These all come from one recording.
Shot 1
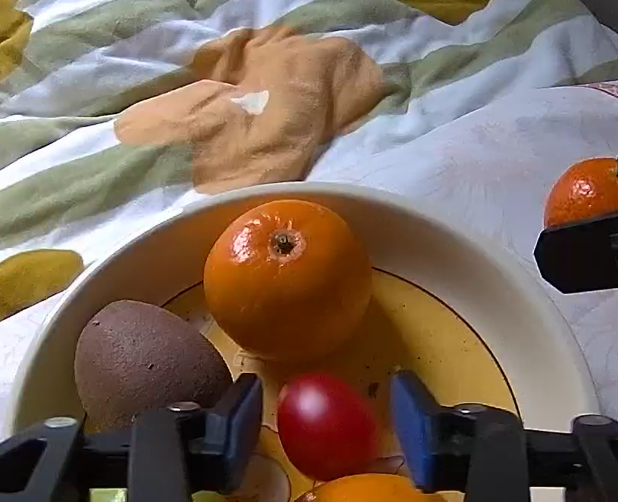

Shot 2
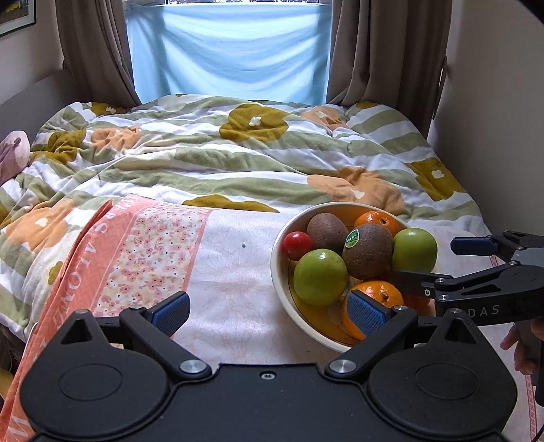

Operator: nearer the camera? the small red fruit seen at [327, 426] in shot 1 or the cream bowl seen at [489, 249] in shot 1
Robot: The small red fruit
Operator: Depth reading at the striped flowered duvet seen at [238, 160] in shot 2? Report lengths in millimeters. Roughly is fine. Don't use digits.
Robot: Seven hundred fifty-five millimetres
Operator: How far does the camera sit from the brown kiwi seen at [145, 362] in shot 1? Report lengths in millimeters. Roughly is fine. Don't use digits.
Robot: One hundred seventy-six millimetres
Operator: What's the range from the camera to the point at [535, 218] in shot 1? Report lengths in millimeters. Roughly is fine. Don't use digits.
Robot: Two hundred fifty millimetres
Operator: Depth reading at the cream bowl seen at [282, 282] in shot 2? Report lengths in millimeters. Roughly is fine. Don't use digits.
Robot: Two hundred forty-two millimetres
